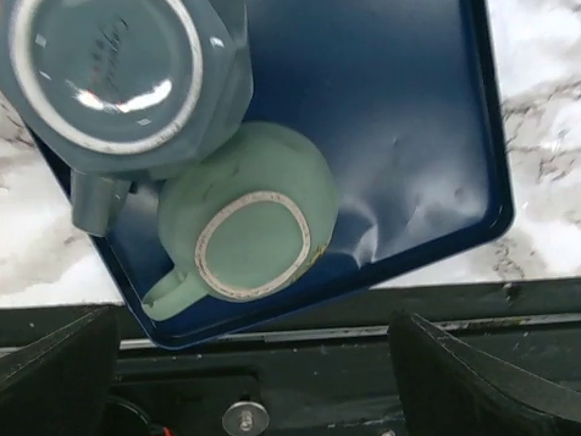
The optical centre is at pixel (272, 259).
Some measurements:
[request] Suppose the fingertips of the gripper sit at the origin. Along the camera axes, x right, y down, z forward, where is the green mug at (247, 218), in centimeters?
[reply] (-0.4, -3.6, 4.3)
